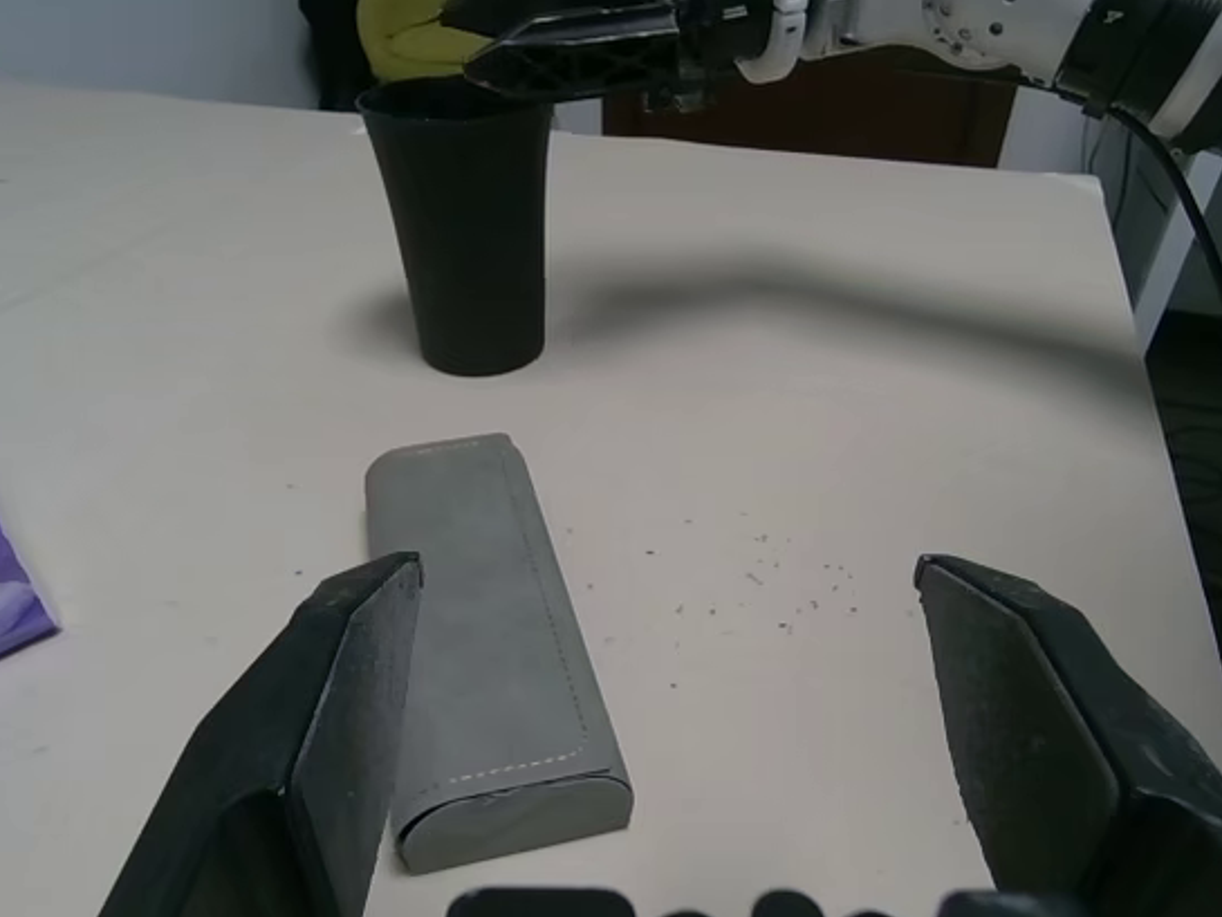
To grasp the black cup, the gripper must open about 0.064 m.
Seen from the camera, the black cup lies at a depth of 0.338 m.
